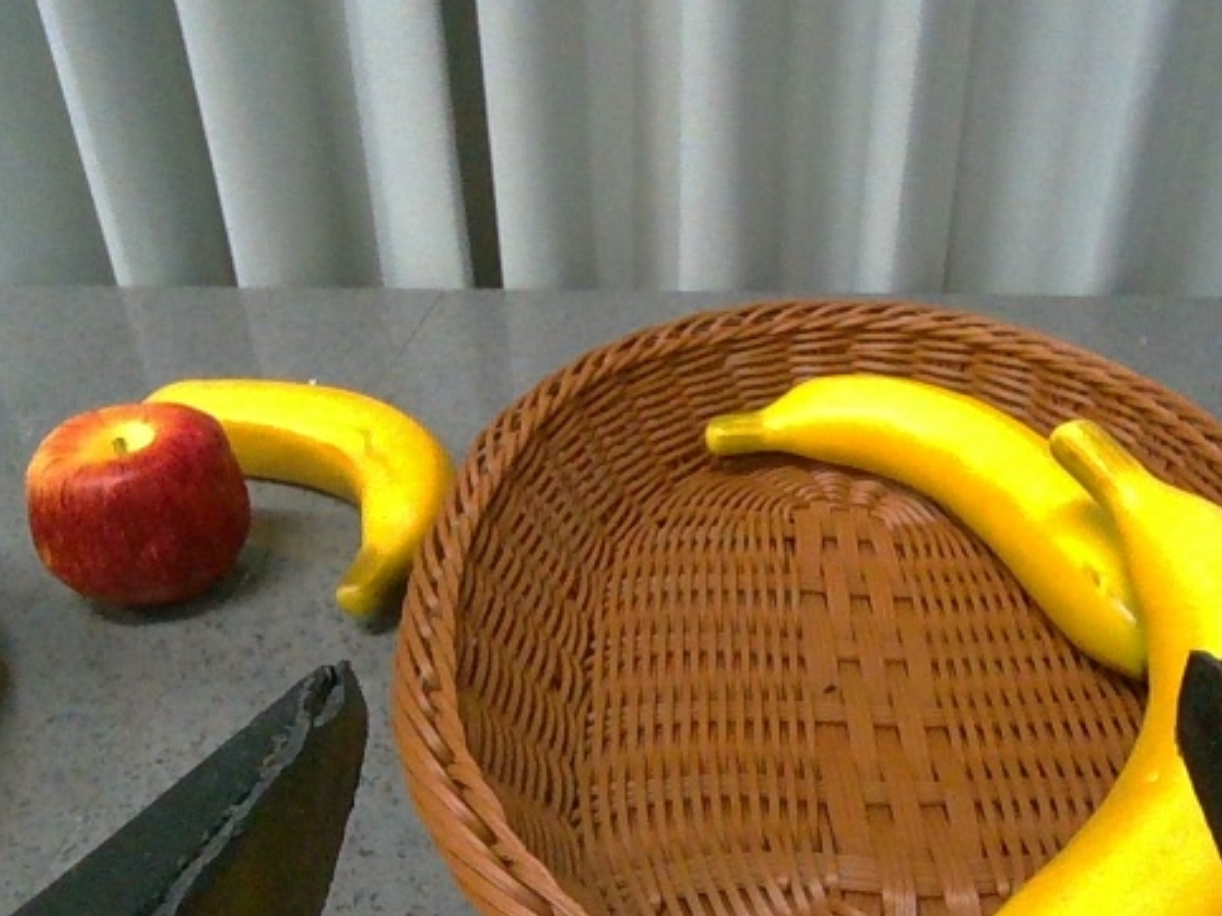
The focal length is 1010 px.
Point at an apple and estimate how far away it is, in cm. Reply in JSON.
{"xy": [137, 484], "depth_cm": 33.2}
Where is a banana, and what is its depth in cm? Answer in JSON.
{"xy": [340, 444], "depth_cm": 39.4}
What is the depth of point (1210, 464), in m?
0.326
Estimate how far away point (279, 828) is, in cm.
8.1
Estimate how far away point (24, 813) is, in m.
0.282
